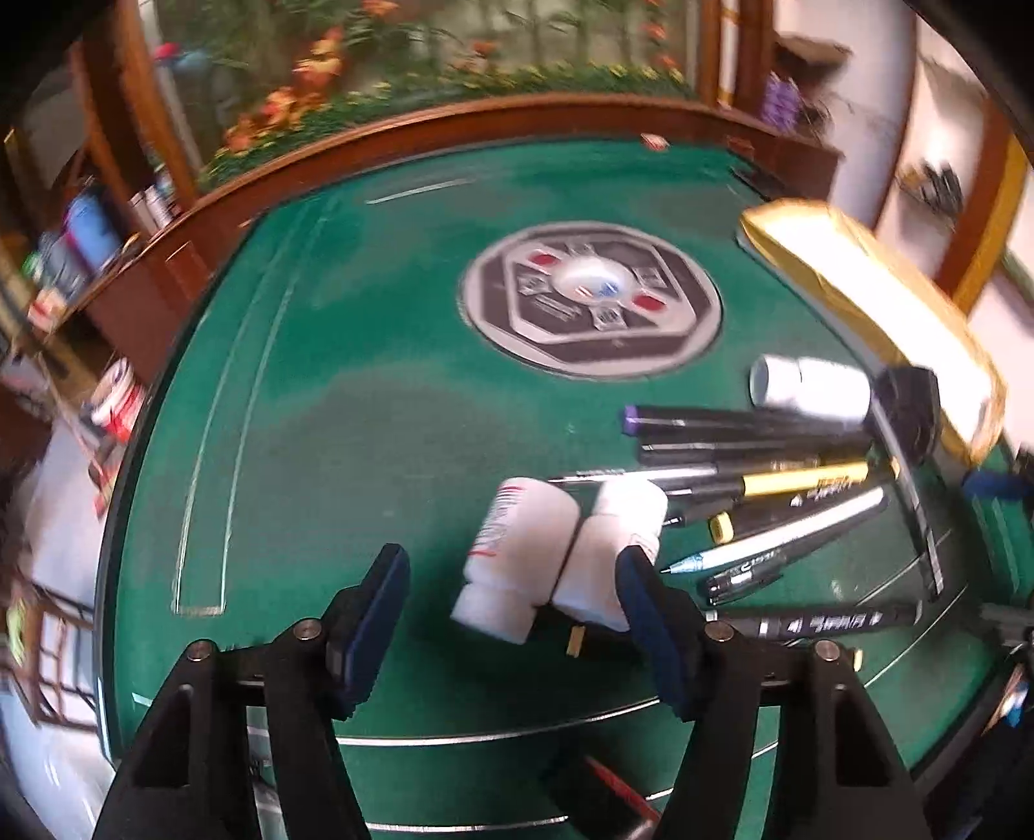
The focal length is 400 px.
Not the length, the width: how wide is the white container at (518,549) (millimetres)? About 33 millimetres.
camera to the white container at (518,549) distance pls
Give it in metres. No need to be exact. That's 0.14 metres.
